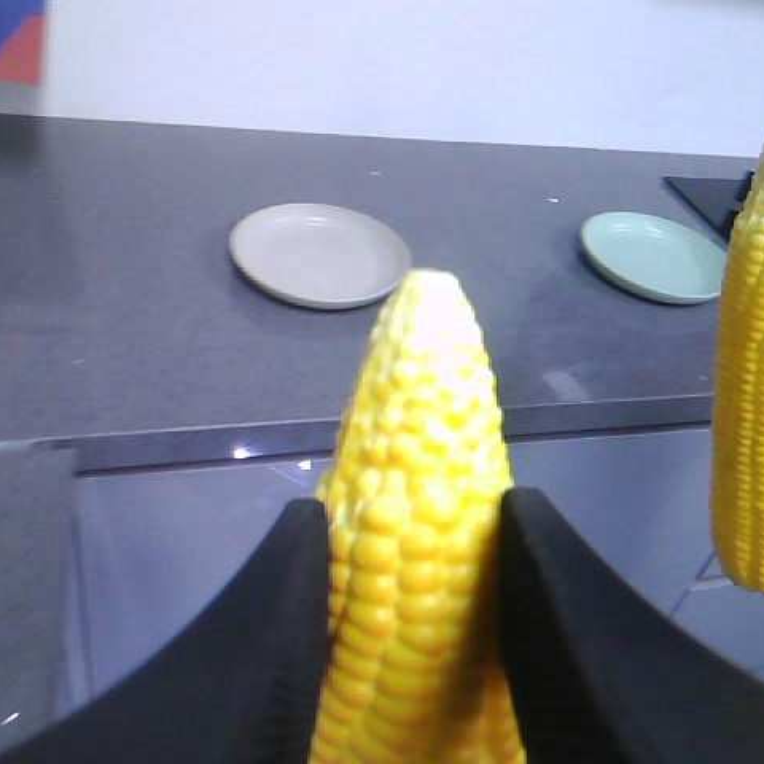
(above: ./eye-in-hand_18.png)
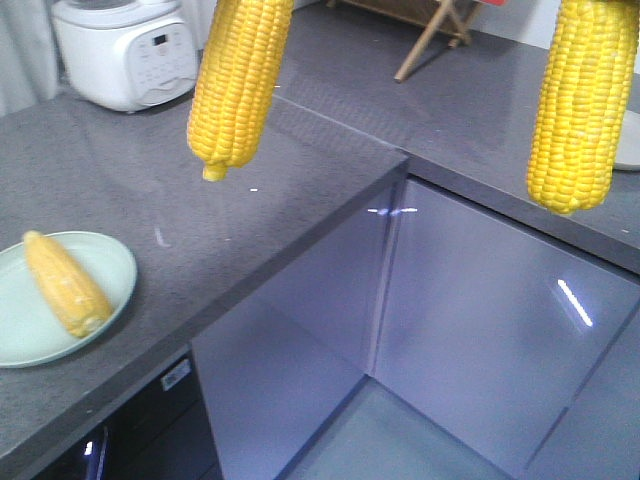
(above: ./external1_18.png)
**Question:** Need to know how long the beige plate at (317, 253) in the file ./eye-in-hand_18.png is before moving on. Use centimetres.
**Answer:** 19.8 centimeters.

